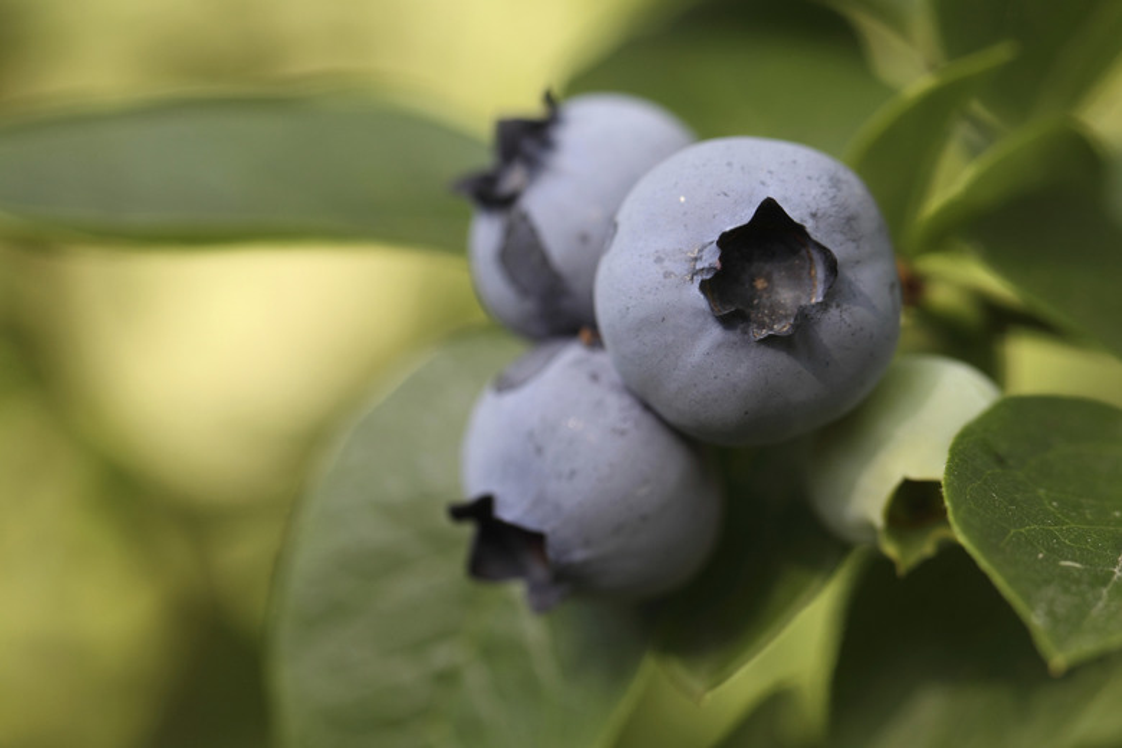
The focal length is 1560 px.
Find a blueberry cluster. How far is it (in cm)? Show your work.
Pixel: (653, 335)
Edges: (528, 594), (753, 141)
Size in pixels = sqrt((753 - 528)^2 + (594 - 141)^2) = 506 px
Physical size ≈ 2.5 cm
Depth = focal length * physical size / size in pixels = 1560 * 2.5 / 506 = 7.7 cm
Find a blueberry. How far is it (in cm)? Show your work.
Pixel: (748, 291)
Edges: (737, 138), (763, 440)
Size in pixels = sqrt((763 - 737)^2 + (440 - 138)^2) = 303 px
Physical size ≈ 1.4 cm
Depth = focal length * physical size / size in pixels = 1560 * 1.4 / 303 = 7.2 cm
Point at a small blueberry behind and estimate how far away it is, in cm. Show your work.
Pixel: (583, 484)
Edges: (482, 394), (686, 578)
Size in pixels = sqrt((686 - 482)^2 + (578 - 394)^2) = 275 px
Physical size ≈ 1.4 cm
Depth = focal length * physical size / size in pixels = 1560 * 1.4 / 275 = 7.9 cm
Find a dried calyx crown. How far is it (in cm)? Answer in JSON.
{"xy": [767, 274], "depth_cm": 7.0}
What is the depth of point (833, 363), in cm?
7.1
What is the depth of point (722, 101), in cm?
10.7
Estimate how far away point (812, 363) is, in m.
0.07
